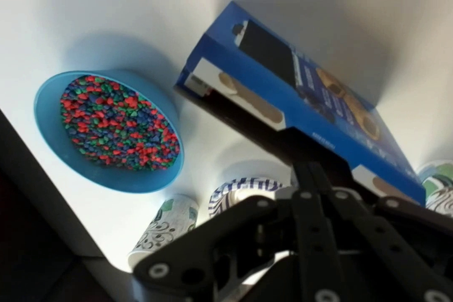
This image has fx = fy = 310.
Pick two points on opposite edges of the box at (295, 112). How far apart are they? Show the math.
Actual span ≈ 18.2 cm
Opposite edges: (199, 41), (412, 199)
Span in pixels = √((412 − 199)² + (199 − 41)²) = 265 px
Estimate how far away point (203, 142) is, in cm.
42.8
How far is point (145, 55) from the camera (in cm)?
35.4
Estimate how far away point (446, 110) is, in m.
0.341
